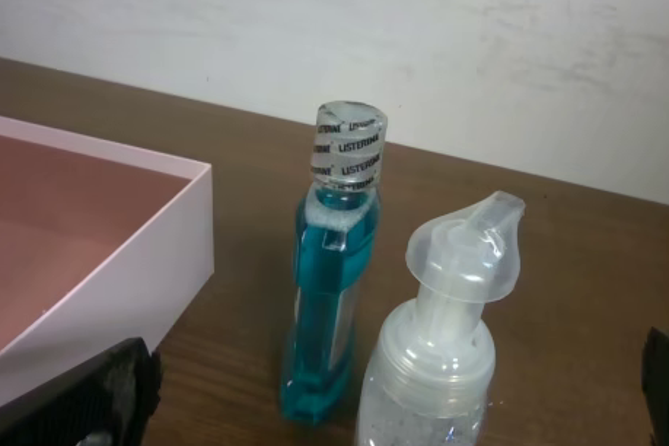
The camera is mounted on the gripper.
[request] need width of the mouthwash bottle located at (340, 206)
Measure in metres.
[reply] 0.032 metres
